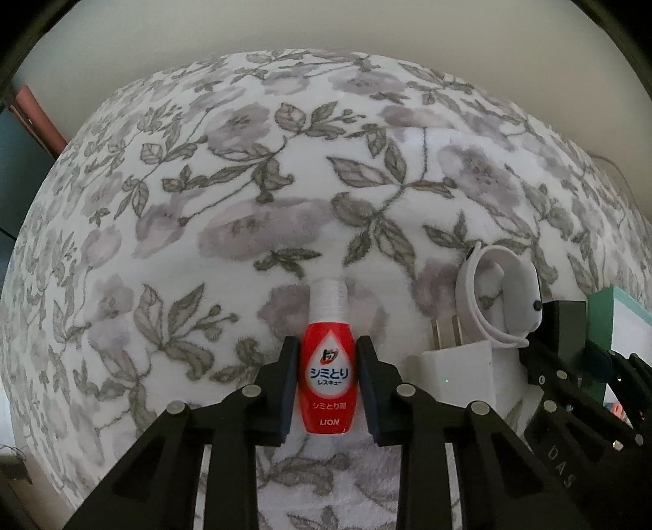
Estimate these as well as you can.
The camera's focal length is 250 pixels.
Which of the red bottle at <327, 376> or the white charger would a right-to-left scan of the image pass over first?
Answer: the white charger
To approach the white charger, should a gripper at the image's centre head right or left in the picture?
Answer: right
